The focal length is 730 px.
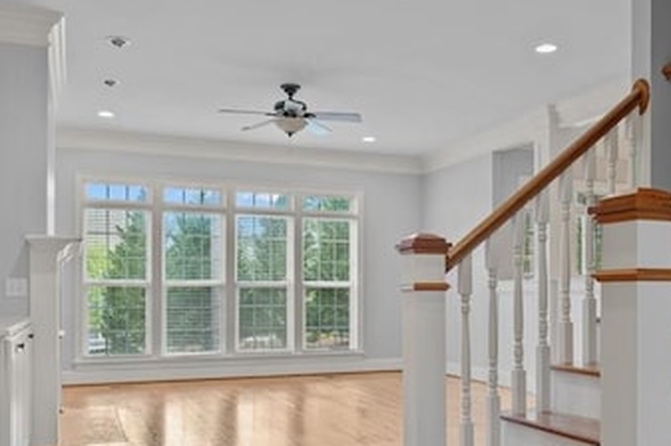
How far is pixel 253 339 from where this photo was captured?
8.90 m

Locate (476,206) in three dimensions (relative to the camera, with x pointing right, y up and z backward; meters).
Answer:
(1.64, 0.19, -8.35)

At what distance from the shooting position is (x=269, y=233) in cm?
911

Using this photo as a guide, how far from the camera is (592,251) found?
3.15m

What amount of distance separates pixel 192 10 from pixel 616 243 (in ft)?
12.5

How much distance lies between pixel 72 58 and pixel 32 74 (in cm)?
95

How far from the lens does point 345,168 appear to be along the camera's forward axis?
9319mm

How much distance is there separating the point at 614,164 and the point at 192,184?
6.38 m

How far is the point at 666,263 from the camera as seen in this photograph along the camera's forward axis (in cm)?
159

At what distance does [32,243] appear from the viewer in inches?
188

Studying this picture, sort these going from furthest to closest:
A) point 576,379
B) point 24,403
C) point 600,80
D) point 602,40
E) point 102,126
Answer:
point 102,126
point 600,80
point 602,40
point 24,403
point 576,379

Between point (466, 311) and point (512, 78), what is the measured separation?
12.6 feet

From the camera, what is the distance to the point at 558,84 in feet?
20.4

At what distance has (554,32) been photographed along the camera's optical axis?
5.04 meters

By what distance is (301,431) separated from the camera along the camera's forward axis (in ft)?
17.4

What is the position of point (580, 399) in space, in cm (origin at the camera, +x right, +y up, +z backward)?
(93, -67, -265)

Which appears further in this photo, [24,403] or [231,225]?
[231,225]

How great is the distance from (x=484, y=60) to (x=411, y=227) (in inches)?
162

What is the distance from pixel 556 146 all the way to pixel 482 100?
2.80ft

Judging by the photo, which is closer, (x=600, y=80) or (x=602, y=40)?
(x=602, y=40)

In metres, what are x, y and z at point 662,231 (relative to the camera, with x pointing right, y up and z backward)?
(0.74, -0.02, -1.60)

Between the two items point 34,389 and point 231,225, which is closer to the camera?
point 34,389

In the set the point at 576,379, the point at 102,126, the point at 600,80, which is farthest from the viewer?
the point at 102,126
